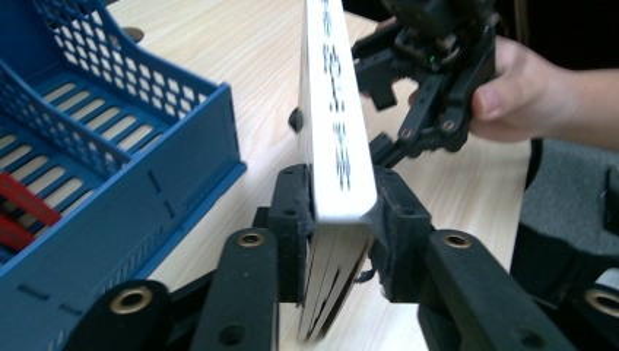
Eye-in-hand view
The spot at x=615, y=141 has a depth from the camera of 25.0 cm.
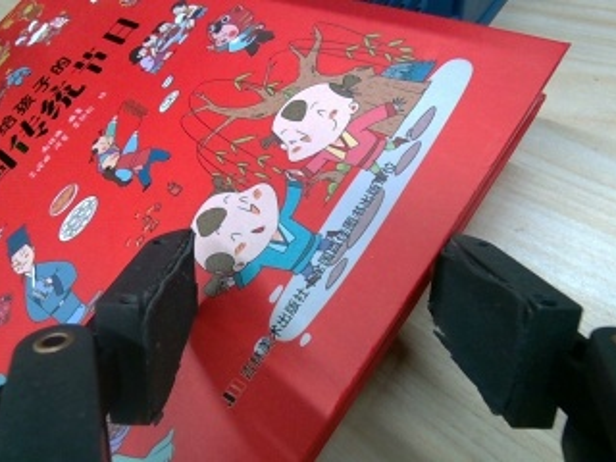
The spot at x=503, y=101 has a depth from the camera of 9.8 cm.
